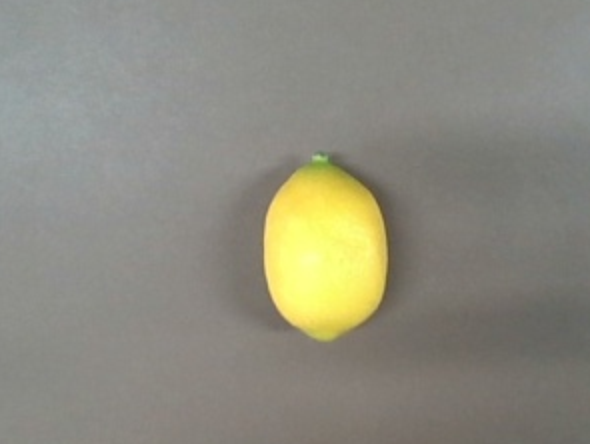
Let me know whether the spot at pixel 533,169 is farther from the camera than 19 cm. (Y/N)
Y.
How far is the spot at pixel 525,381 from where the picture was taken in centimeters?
Approx. 44.1 cm.
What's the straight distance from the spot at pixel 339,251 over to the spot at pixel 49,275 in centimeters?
Approx. 16.8 cm.
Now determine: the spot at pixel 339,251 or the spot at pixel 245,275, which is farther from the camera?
The spot at pixel 245,275.
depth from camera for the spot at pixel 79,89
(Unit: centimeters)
Approx. 41.9 cm.
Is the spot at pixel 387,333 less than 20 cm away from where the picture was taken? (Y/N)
N.
